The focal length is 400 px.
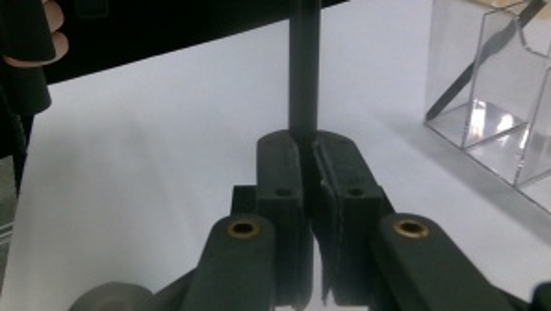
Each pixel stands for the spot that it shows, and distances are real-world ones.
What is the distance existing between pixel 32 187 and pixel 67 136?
6.8cm

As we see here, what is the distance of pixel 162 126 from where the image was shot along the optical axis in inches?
13.77

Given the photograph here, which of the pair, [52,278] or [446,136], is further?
[446,136]

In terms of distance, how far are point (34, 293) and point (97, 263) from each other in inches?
1.45

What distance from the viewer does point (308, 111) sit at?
8.4 cm

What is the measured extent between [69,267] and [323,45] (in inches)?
12.59

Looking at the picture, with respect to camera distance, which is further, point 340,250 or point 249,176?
point 249,176

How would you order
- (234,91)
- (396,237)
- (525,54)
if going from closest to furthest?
(396,237) < (525,54) < (234,91)

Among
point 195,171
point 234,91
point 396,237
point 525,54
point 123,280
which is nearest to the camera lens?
point 396,237

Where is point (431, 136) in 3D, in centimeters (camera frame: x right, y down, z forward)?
(11.0, -1.4, 28.7)

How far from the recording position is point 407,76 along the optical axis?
0.36m

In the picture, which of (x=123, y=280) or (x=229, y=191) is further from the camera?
(x=229, y=191)

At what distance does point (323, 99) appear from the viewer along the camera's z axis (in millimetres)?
347

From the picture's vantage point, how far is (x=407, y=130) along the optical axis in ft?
0.97

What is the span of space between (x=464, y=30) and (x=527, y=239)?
11.7 cm

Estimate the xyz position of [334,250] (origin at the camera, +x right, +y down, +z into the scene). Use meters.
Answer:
(0.011, 0.018, 0.078)

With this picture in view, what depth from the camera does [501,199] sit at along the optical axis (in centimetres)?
23.5

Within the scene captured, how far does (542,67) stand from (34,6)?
21.2 centimetres

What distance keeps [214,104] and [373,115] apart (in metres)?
0.14

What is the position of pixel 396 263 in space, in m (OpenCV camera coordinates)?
(0.018, 0.016, 0.062)

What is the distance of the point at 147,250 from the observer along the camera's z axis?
243 mm

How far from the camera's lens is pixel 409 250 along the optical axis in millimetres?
63

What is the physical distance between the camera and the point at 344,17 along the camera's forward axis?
1.596 ft
